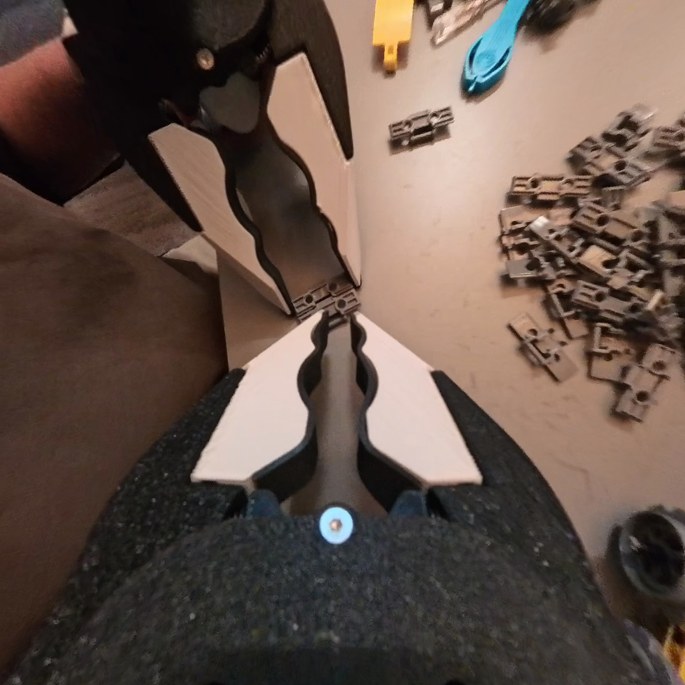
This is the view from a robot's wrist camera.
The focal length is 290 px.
The depth of the spot at pixel (582, 472) is 140 mm.
From the lens, the spot at pixel (626, 458) is about 137 mm away.
In this photo, of the spot at pixel (353, 276) and the spot at pixel (188, 79), the one closer to the camera is the spot at pixel (188, 79).
Measured from the camera, the spot at pixel (361, 472) is 82 mm away.
Seen from the camera, the spot at pixel (624, 150) lies at a depth of 156 mm.
The photo places the spot at pixel (402, 380) at a depth of 91 mm.
